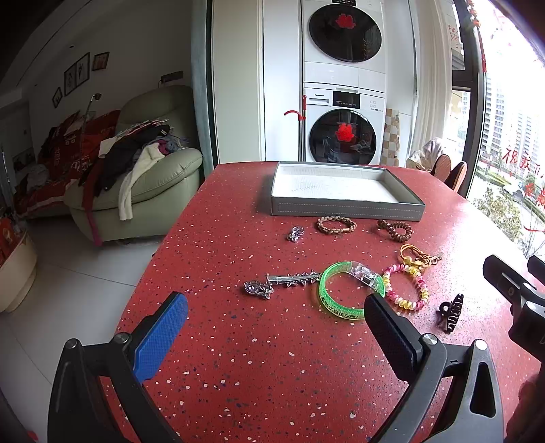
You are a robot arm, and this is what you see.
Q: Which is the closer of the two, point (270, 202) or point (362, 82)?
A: point (270, 202)
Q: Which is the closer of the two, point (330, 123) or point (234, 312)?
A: point (234, 312)
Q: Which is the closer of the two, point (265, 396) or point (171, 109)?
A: point (265, 396)
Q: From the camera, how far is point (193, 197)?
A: 43.1 cm
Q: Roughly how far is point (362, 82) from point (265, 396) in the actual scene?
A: 159.1 cm
